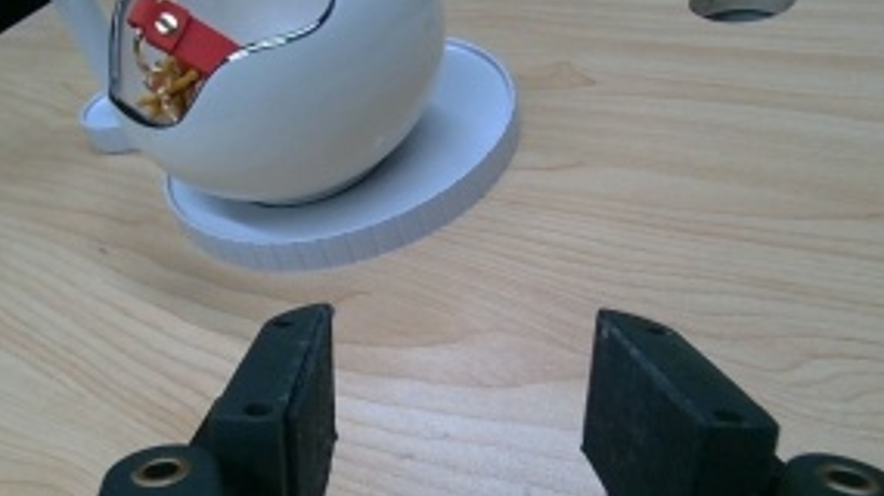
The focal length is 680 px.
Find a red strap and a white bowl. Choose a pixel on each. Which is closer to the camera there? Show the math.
Red strap: pixel (184, 35), depth ~ 24.5 cm
White bowl: pixel (305, 106), depth ~ 21.9 cm
Compare the depths: 21.9 < 24.5
Closer: white bowl
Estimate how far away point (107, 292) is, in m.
0.293
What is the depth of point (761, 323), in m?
0.210
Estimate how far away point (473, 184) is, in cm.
27.3
